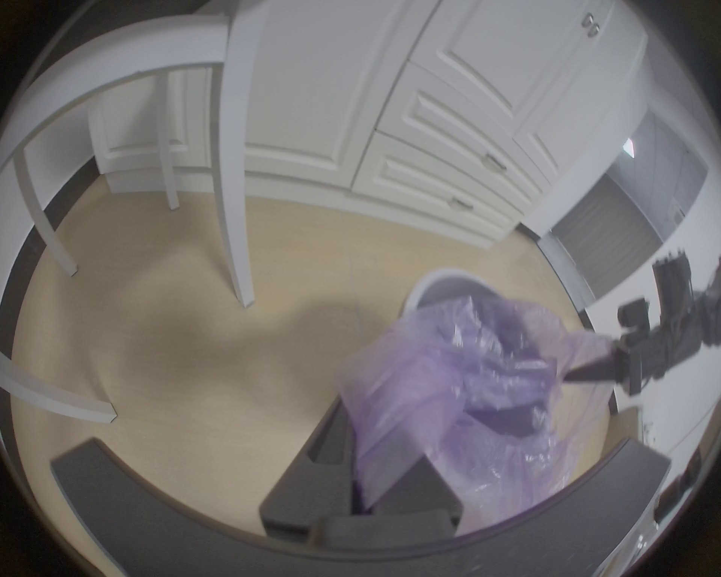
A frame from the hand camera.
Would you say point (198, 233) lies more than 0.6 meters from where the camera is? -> no
